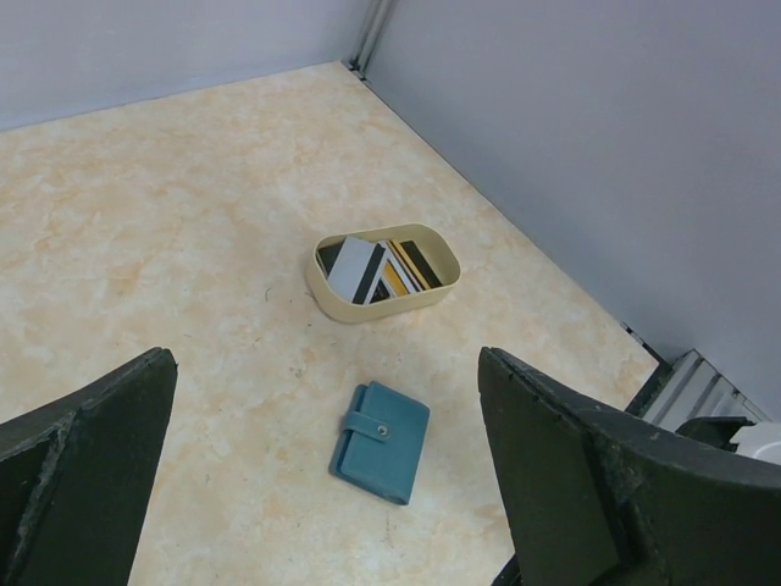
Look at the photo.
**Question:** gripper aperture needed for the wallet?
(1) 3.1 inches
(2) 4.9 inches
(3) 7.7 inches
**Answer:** 1

